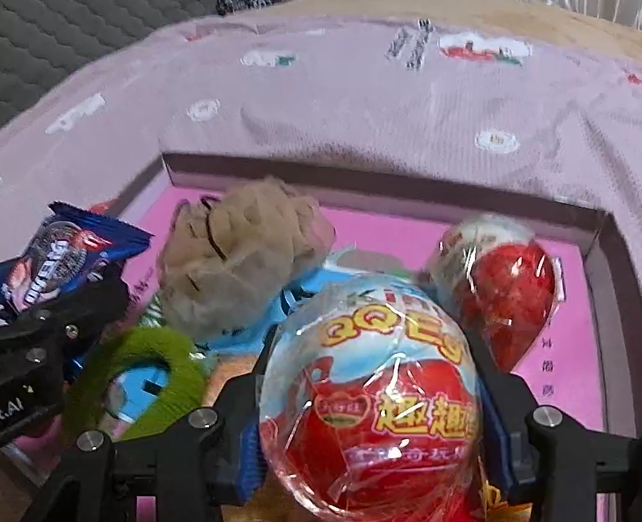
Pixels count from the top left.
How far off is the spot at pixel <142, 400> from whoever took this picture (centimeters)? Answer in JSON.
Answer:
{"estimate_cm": 17.0}
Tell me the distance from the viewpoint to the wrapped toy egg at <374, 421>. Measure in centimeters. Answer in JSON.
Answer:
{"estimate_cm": 7.0}
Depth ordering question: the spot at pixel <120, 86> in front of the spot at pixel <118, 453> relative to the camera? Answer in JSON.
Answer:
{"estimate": false}
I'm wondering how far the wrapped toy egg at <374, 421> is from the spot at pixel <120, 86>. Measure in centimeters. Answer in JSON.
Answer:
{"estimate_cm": 54.5}
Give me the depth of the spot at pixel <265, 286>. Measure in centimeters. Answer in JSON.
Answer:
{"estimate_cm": 17.8}
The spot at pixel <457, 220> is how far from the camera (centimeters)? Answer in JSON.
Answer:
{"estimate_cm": 22.4}
